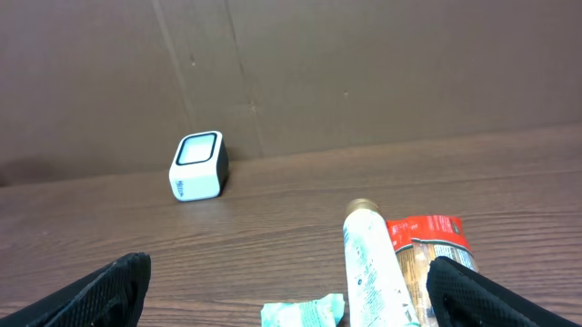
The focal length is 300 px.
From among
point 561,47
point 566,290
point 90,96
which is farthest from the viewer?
point 90,96

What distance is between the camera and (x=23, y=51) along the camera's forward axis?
2.111 feet

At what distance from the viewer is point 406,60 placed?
53.4 centimetres

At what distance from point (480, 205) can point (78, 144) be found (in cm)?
85.8

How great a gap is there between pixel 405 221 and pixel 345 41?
0.352 m

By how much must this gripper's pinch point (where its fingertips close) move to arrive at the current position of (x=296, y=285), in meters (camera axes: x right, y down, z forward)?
(0.009, 0.100, 0.225)

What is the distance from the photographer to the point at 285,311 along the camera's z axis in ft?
0.849

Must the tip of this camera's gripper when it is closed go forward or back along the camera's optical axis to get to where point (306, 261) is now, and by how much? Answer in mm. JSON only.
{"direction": "forward", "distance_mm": 255}

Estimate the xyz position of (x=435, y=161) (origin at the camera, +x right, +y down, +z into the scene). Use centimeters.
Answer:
(25.2, -0.2, 50.3)

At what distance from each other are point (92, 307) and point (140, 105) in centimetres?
67.2

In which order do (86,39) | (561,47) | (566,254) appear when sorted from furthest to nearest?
1. (86,39)
2. (561,47)
3. (566,254)

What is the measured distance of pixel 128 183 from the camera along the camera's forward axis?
67.9 centimetres

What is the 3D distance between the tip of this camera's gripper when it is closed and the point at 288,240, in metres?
0.303

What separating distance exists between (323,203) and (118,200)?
1.403 feet

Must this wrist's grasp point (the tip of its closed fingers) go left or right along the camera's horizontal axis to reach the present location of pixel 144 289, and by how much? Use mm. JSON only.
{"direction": "left", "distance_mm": 46}

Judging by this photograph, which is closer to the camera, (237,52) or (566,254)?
(566,254)

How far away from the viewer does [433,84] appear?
0.545 m

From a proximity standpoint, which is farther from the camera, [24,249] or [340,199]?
[24,249]

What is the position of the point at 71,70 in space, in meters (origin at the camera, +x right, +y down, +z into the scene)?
(-0.480, -0.203, 0.645)

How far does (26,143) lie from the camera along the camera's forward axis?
757 millimetres

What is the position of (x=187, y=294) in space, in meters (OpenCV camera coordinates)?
(-0.116, 0.153, 0.337)

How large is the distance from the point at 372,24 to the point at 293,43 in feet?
0.473

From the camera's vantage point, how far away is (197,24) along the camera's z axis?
56.2cm

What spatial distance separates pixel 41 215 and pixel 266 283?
1.833ft

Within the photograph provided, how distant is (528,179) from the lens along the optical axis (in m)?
0.410

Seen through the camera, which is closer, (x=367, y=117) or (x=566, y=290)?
(x=566, y=290)

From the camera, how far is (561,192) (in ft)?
1.228
